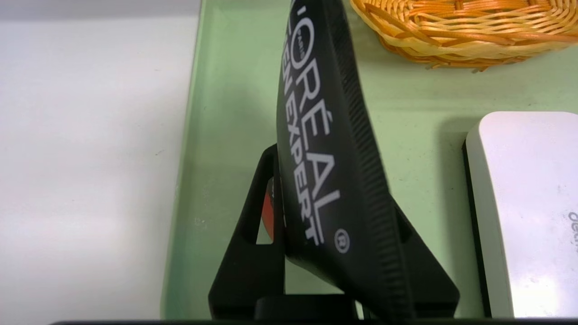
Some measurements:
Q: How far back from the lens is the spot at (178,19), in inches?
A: Somewhere near 8 in.
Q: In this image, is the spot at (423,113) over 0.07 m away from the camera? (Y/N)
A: Y
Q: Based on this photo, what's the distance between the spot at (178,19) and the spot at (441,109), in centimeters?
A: roughly 19 cm
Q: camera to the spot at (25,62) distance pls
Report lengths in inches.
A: 8 in from the camera.
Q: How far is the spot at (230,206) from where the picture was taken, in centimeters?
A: 17 cm or so.
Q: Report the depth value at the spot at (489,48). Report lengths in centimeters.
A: About 15 cm.
